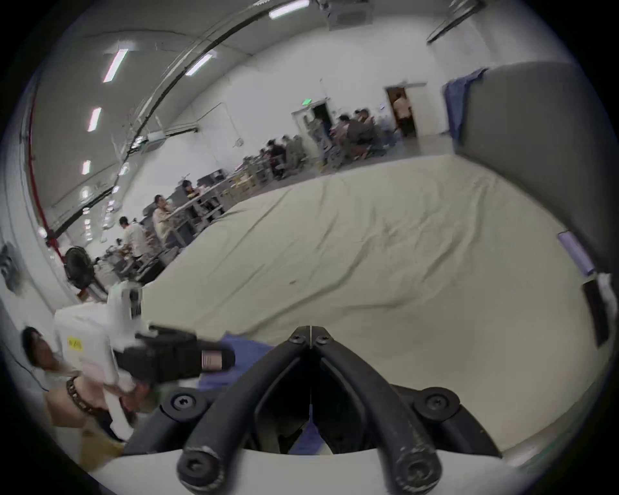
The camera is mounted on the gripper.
[INFO] viewer distance to the point at [158, 240]: 2.3 m
[INFO] real distance the point at [158, 240] to the point at [214, 99]: 7.5 m
[INFO] distance between the point at [450, 329] and the point at [264, 108]: 8.1 m
[INFO] the point at [435, 220] depth (from camera): 0.4 m
[INFO] dist the point at [435, 220] to the point at [229, 114]: 8.9 m
[INFO] range to the point at [348, 256]: 0.5 m
